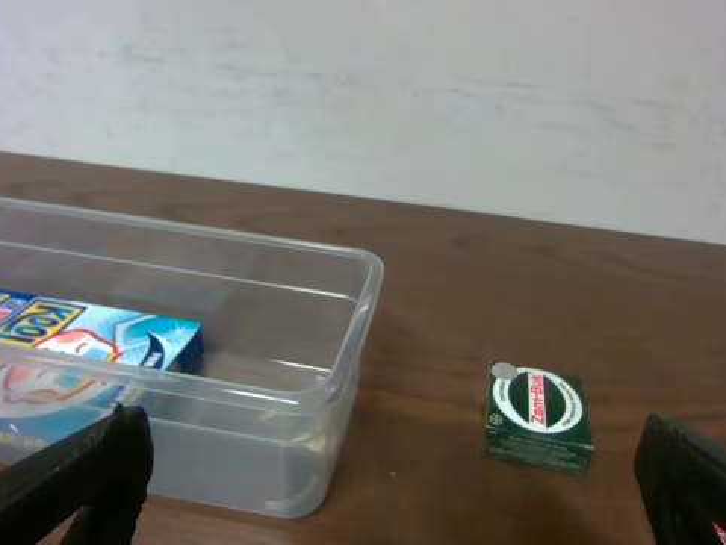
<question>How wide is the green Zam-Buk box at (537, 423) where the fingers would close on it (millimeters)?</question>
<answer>61 mm</answer>
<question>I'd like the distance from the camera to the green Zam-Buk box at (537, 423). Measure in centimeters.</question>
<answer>29.1 cm</answer>
